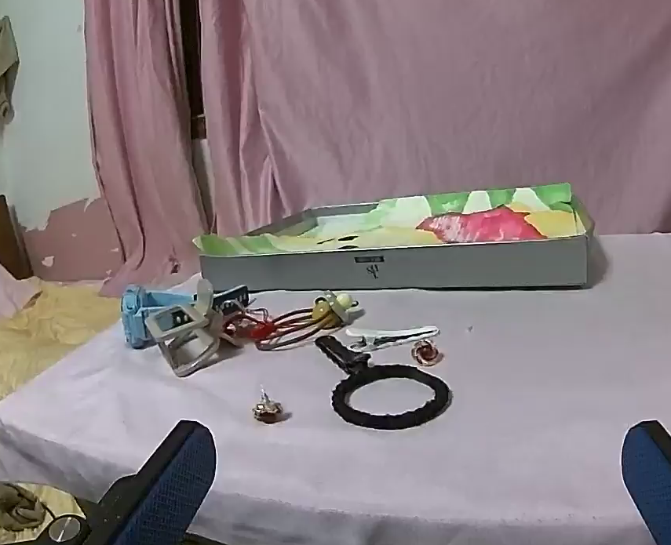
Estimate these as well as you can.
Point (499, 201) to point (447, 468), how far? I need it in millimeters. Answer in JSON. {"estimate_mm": 431}
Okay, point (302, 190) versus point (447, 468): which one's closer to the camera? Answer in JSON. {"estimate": "point (447, 468)"}
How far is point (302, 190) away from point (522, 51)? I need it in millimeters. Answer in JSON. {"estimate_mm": 658}
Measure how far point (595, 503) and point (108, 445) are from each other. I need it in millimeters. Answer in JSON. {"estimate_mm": 219}
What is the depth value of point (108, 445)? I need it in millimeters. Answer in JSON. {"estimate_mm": 215}
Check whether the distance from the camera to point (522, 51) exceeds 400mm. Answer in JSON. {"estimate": true}
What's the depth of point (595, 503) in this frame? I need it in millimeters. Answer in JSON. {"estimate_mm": 129}
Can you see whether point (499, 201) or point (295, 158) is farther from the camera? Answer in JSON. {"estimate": "point (295, 158)"}
